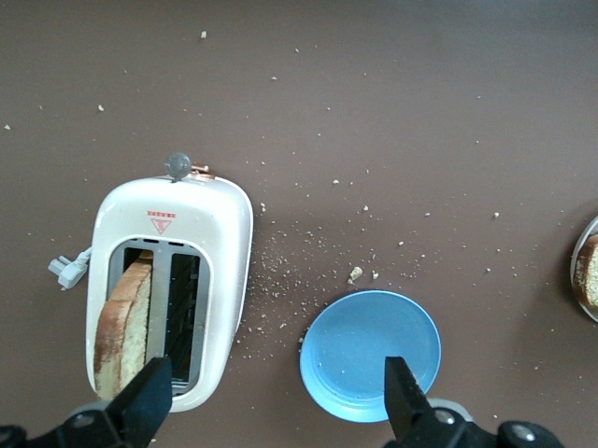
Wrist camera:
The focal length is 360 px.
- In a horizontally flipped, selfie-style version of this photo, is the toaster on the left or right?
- Right.
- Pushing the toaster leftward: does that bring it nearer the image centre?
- No.
